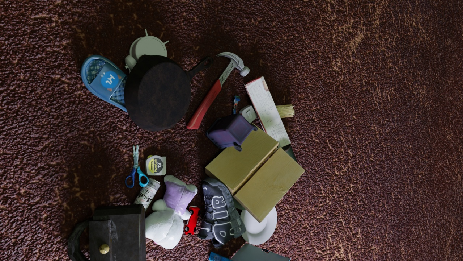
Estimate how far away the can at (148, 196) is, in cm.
99.7
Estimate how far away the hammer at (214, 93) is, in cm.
113.4
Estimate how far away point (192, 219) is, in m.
1.072
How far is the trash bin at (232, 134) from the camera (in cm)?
108.7
